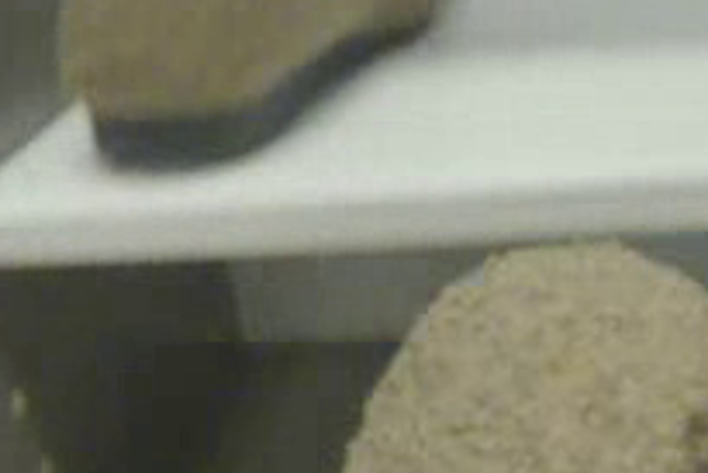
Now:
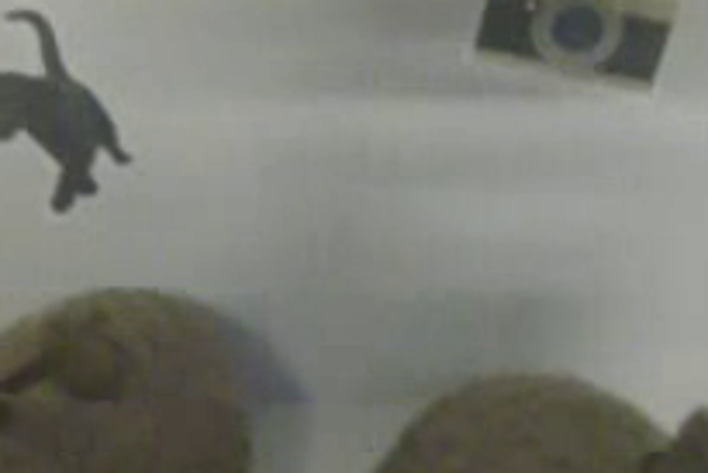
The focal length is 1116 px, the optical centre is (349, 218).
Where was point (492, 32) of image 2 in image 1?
out of view
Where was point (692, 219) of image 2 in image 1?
out of view
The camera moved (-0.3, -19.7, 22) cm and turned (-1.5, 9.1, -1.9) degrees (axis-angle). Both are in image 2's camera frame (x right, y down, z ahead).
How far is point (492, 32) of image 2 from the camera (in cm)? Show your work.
In image 1: out of view, so can't triangulate
Estimated depth ≈ 25.6 cm
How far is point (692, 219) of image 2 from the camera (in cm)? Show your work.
In image 1: out of view, so can't triangulate
Estimated depth ≈ 27.9 cm
